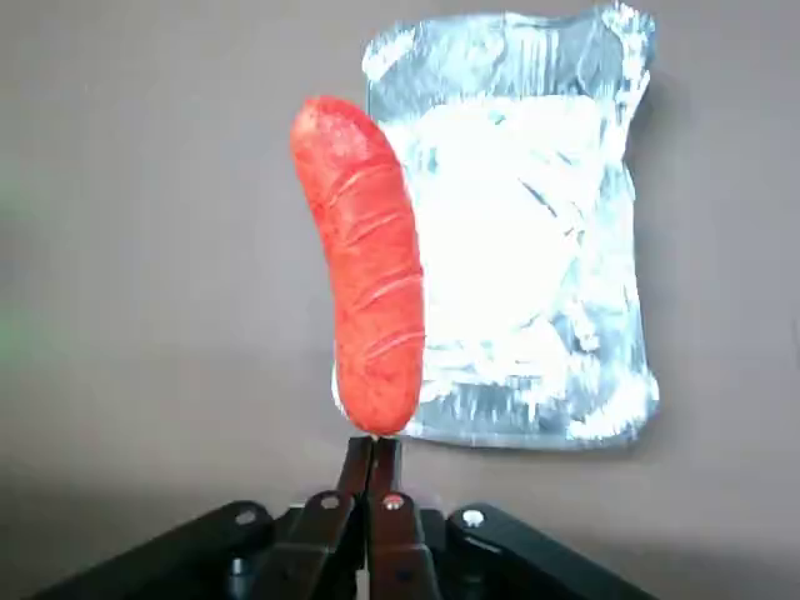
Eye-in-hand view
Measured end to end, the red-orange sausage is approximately 8.7 cm.
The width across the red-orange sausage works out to 2.4 cm.
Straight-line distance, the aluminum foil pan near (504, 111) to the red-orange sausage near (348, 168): 20.4 cm.
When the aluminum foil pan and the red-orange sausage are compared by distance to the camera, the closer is the red-orange sausage.
